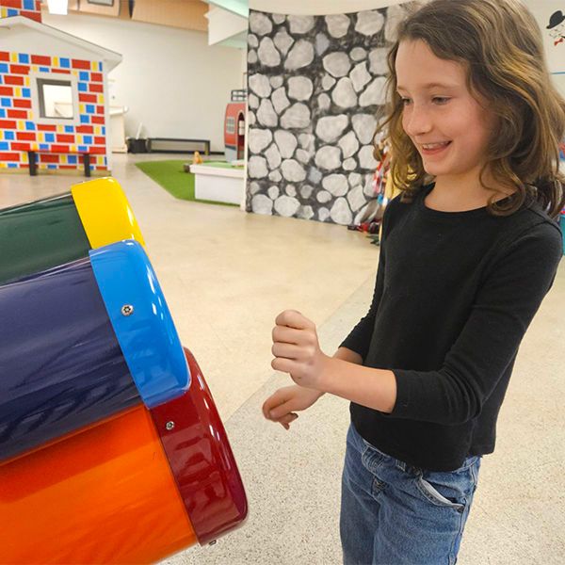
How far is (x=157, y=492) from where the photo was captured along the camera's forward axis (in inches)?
20.3

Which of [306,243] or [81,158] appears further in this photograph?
[81,158]

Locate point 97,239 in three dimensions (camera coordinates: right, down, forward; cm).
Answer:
(-24, -5, 65)

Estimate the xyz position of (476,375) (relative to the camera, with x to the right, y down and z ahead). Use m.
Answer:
(0.21, 0.10, 0.56)

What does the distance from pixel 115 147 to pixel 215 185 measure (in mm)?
6647

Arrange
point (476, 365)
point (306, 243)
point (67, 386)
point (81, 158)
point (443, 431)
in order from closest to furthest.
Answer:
point (67, 386), point (476, 365), point (443, 431), point (306, 243), point (81, 158)

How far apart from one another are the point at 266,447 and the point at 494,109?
1.15m

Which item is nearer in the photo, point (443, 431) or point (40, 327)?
point (40, 327)

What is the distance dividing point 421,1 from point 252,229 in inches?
133

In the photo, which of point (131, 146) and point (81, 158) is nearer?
point (81, 158)

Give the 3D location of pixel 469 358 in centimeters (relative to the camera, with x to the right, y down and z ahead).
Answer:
(21, 8, 56)

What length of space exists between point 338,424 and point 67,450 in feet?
4.00

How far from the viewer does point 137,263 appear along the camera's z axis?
0.44 meters

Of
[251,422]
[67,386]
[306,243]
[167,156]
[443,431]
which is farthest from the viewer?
[167,156]

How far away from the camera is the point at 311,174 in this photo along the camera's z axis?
4469mm

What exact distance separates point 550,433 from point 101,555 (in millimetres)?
1549

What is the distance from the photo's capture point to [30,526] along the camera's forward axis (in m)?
0.48

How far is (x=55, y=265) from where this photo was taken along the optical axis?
2.05 ft

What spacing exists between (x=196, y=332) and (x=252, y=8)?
322 centimetres

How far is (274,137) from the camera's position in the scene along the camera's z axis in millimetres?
4512

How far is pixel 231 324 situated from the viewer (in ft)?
7.39

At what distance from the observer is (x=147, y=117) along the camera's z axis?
11.6 meters

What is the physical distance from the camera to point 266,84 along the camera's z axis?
4375 mm
